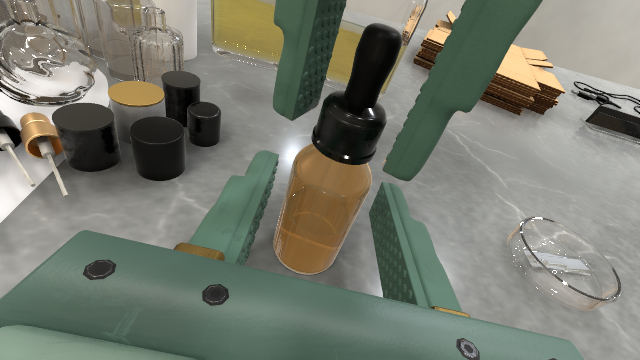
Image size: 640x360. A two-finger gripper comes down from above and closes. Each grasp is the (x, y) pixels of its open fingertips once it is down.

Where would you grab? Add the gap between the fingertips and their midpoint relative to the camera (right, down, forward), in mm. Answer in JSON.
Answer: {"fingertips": [[499, 219], [620, 326]], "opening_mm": 84, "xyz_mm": [152, 56, 199]}

